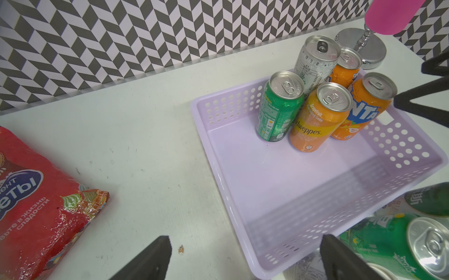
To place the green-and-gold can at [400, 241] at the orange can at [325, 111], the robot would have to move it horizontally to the left in the image.
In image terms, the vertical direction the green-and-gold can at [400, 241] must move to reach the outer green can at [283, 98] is up.
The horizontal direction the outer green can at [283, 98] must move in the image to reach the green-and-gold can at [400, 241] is right.
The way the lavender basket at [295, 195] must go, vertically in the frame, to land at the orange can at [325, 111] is up.
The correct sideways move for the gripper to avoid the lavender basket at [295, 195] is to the left.
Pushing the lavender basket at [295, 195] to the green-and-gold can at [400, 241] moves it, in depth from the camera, closer
